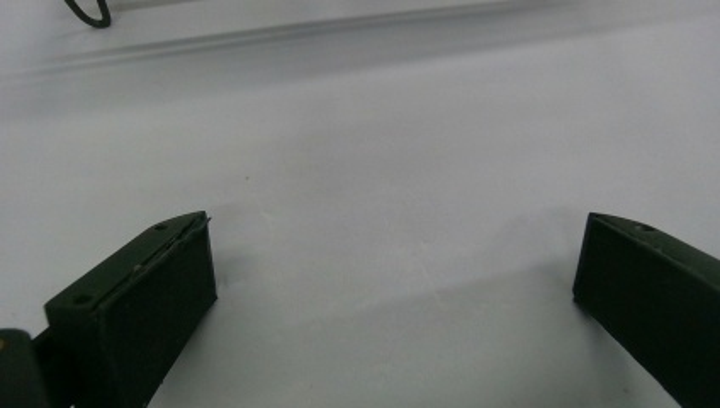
* **straight-line distance the surface at (107, 124) to the surface at (714, 220):** 19.1 cm
* **the surface at (34, 63) distance from viewpoint:** 13.6 cm
* **camera-to-surface at (608, 155) distance:** 11.6 cm
